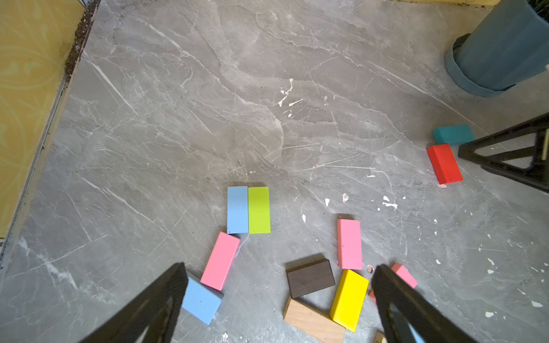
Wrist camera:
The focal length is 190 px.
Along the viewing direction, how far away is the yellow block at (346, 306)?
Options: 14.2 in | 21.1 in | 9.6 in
9.6 in

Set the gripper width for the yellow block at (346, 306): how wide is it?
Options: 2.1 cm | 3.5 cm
3.5 cm

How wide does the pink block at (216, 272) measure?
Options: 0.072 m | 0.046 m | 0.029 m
0.029 m

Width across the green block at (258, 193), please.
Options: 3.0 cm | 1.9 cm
3.0 cm

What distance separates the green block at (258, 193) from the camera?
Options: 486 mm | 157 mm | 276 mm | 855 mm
276 mm

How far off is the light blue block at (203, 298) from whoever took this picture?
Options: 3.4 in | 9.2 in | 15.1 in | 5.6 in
9.2 in

